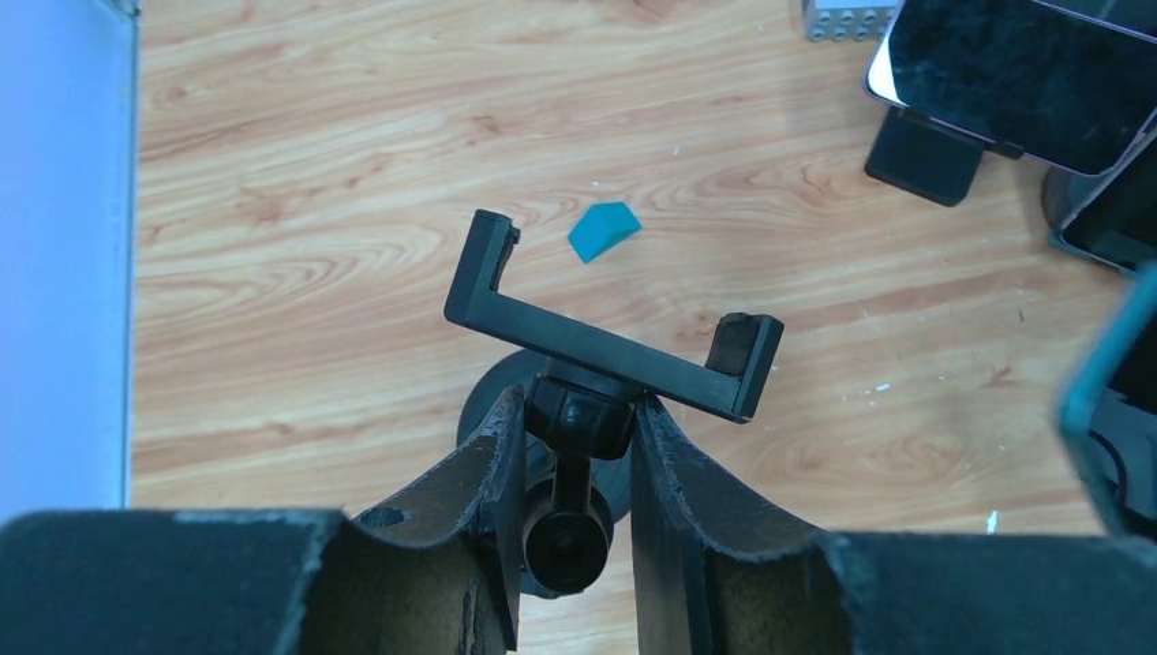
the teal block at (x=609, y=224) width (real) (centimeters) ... 3.0
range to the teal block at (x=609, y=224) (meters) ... 0.407
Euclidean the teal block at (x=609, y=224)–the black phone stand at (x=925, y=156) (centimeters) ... 22.9
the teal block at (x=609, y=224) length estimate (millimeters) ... 49
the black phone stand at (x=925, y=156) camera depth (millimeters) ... 413
